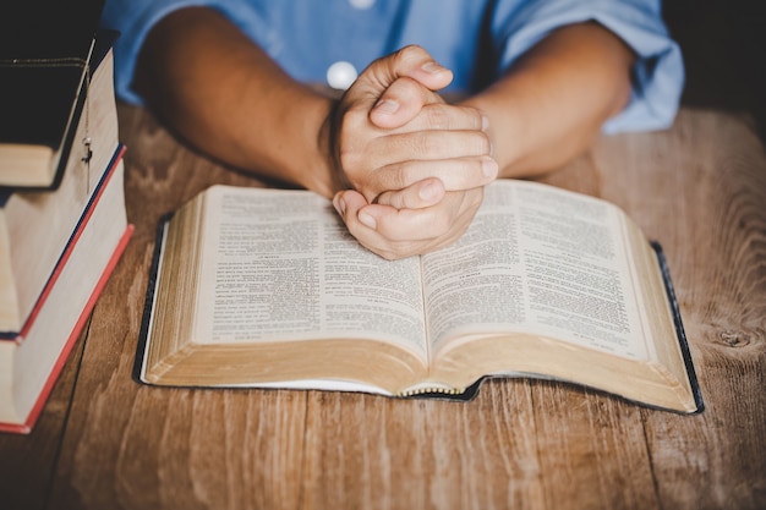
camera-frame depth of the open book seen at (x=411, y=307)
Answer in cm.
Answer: 64.0 centimetres
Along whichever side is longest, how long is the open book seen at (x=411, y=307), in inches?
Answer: 11.4 inches
